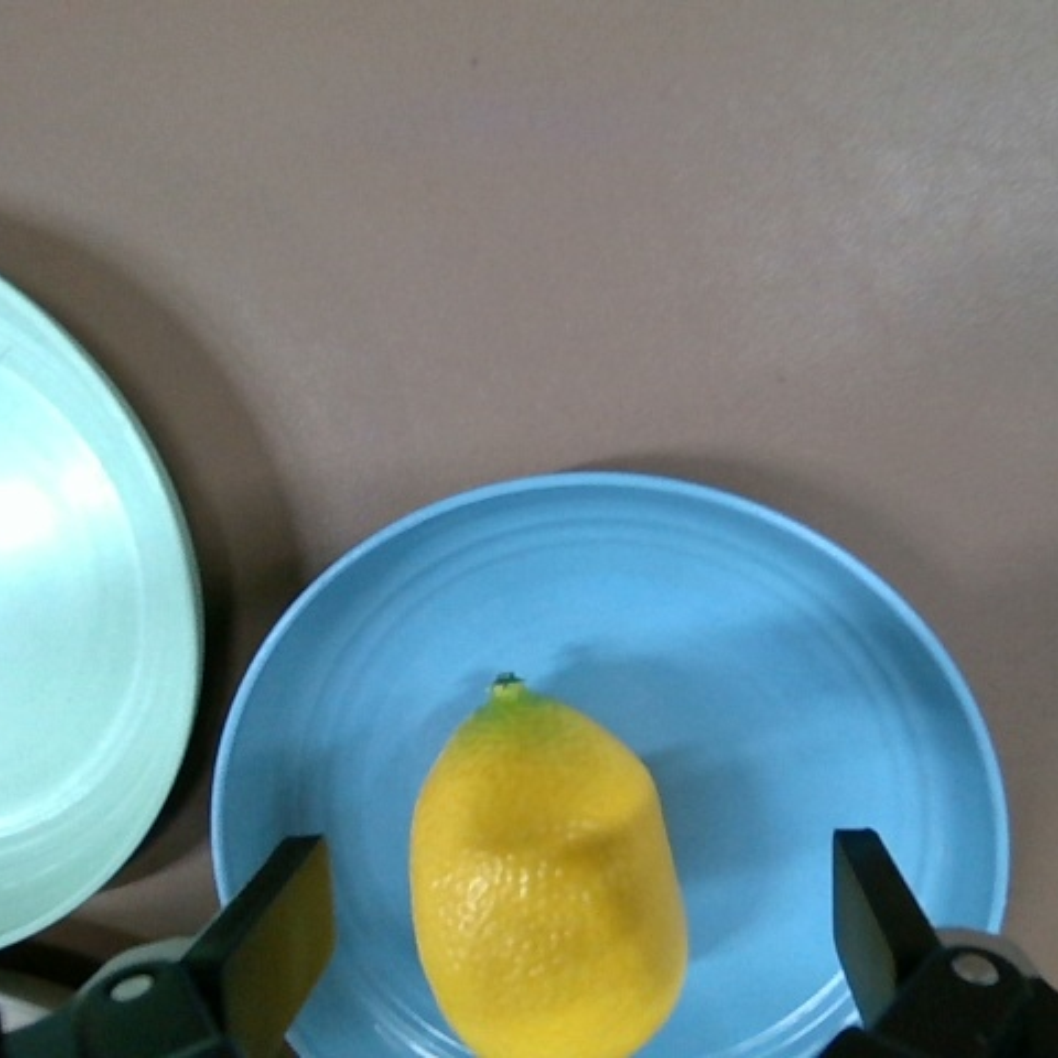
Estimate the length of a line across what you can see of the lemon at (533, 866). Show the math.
Physical size ≈ 5.8 cm
Edge pixels: (411, 866), (673, 866)
Size in the image = 673 − 411 = 262 px
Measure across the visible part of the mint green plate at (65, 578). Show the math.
Physical size ≈ 15.1 cm
Edge pixels: (66, 333), (66, 913)
Size in the image = 913 − 333 = 580 px
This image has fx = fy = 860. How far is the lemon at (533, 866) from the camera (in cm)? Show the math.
Distance = focal length × physical size ÷ size in the image = 860 × 5.8 ÷ 262 = 19.0 cm
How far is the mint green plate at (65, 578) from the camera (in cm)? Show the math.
Distance = focal length × physical size ÷ size in the image = 860 × 15.1 ÷ 580 = 22.4 cm
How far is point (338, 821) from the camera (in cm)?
23.0
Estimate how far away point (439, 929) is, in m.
0.178
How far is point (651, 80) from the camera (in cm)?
20.0
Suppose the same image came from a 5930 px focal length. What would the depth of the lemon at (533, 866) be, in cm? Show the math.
Distance = focal length × physical size ÷ size in the image = 5930 × 5.8 ÷ 262 = 131.3 cm
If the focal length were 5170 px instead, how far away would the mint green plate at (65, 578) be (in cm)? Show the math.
Distance = focal length × physical size ÷ size in the image = 5170 × 15.1 ÷ 580 = 134.6 cm
